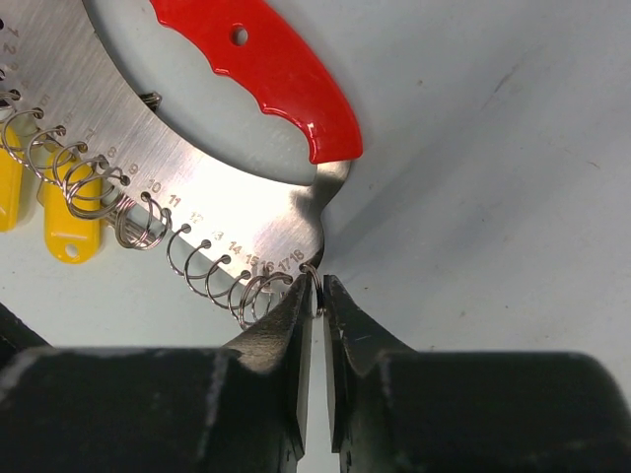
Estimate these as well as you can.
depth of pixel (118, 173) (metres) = 0.15
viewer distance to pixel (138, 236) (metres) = 0.17
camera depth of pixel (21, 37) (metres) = 0.14
